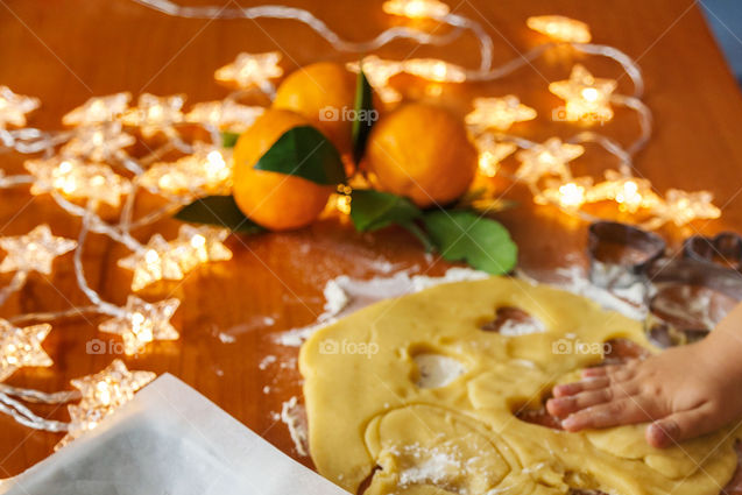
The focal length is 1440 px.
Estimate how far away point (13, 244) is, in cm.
90.0
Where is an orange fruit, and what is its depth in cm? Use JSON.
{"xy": [269, 185], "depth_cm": 91.8}
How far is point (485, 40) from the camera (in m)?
1.160
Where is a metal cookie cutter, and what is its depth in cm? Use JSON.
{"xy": [621, 253], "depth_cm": 97.9}
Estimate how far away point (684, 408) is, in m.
0.860
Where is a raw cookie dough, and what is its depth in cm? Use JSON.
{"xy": [481, 431], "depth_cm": 83.9}
